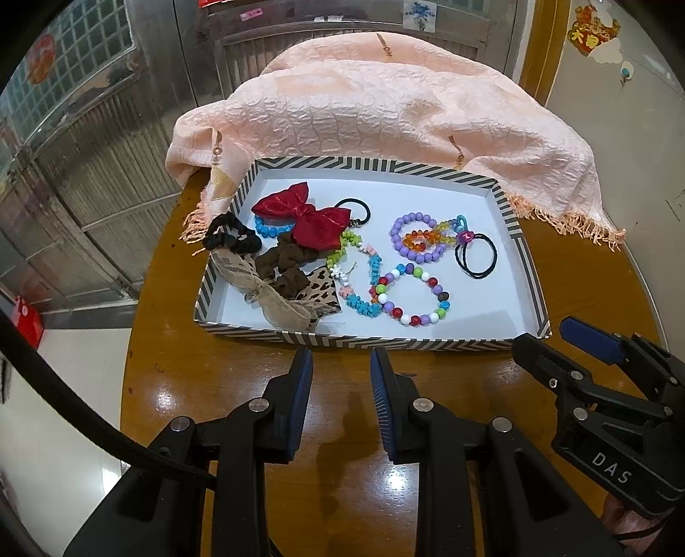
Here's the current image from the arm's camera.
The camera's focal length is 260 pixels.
The striped tray at [520, 274] and the red bow at [314, 218] sit about 9.3 inches from each other.
Comparing the point at [129, 231] with the point at [391, 276], the object at greater depth is the point at [129, 231].
Taking depth into account, the point at [379, 69] and the point at [391, 276] are 14.4 inches apart.
